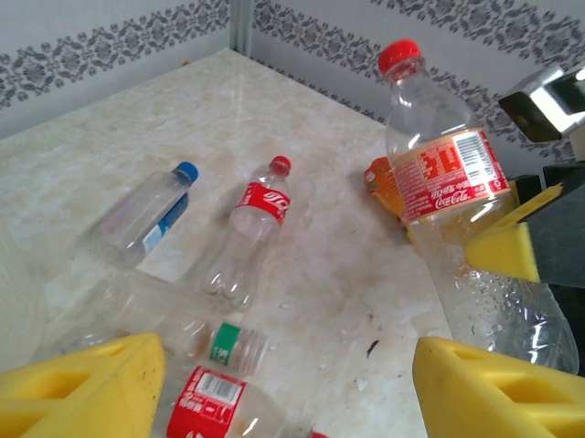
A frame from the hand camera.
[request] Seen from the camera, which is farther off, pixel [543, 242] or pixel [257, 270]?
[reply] Pixel [257, 270].
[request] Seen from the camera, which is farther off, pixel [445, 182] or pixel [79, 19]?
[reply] Pixel [79, 19].
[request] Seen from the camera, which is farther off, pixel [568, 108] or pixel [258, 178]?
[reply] Pixel [258, 178].
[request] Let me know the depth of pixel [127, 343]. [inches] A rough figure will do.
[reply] 3 in.
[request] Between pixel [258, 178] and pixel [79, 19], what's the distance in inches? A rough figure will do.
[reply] 15 in.
